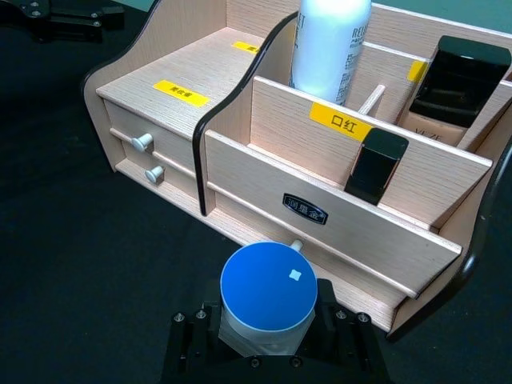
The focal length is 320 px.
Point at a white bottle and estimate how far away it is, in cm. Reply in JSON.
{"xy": [331, 26], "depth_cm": 18.2}
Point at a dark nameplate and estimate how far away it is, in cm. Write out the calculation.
Position in the image: (294, 203)
Edge pixels: (283, 198), (326, 219)
Apparent span = √((326 − 283)² + (219 − 198)²) = 48 px
Actual span ≈ 2.9 cm
Depth = focal length × actual span ÷ apparent span = 320 × 2.9 ÷ 48 = 19.3 cm
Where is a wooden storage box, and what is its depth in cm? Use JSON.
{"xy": [200, 82], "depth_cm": 26.2}
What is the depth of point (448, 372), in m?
0.196
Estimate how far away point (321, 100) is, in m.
0.209
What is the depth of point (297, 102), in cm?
21.8
